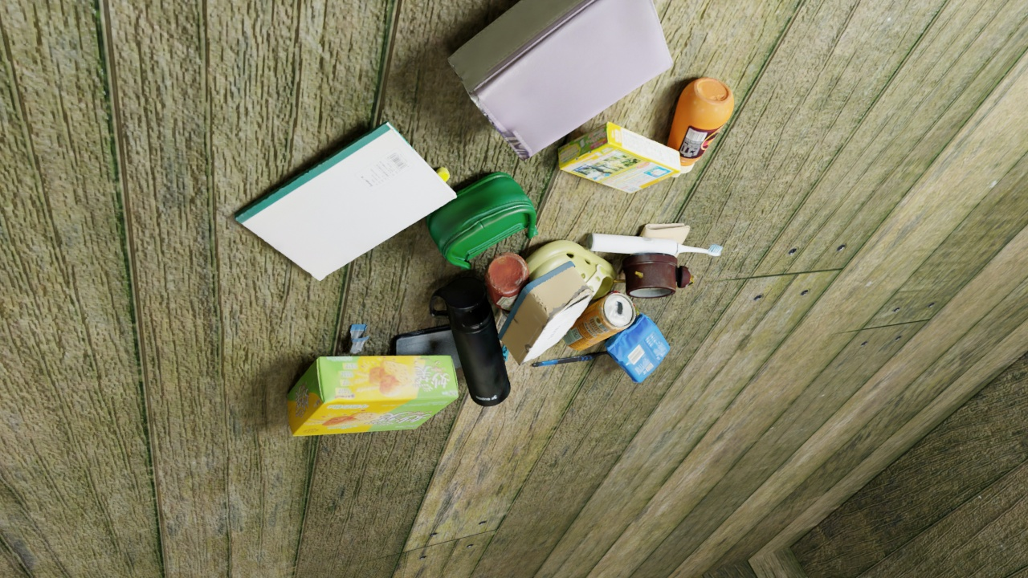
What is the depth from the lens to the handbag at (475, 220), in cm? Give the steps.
Edge pixels: (435, 243), (530, 198)
Actual size parallel to the image plane ~ 13.3 cm
Apparent size = sqrt((530 - 435)**2 + (243 - 198)**2) = 105 px
Focal length ~ 740 px
Distance from the camera = focal length * actual size / apparent size = 740 * 13.3 / 105 = 93.7 cm
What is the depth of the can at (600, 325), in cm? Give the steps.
Edge pixels: (564, 340), (632, 302)
Actual size parallel to the image plane ~ 12.3 cm
Apparent size = sqrt((632 - 564)**2 + (340 - 302)**2) = 78 px
Distance from the camera = focal length * actual size / apparent size = 740 * 12.3 / 78 = 116.7 cm
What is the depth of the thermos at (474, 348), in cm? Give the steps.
Edge pixels: (449, 281), (505, 398)
Actual size parallel to the image plane ~ 19.5 cm
Apparent size = sqrt((505 - 449)**2 + (398 - 281)**2) = 130 px
Distance from the camera = focal length * actual size / apparent size = 740 * 19.5 / 130 = 111.0 cm
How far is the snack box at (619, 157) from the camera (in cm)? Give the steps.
Edge pixels: (573, 140), (677, 175)
Actual size parallel to the image plane ~ 13.9 cm
Apparent size = sqrt((677 - 573)**2 + (175 - 140)**2) = 110 px
Distance from the camera = focal length * actual size / apparent size = 740 * 13.9 / 110 = 93.5 cm
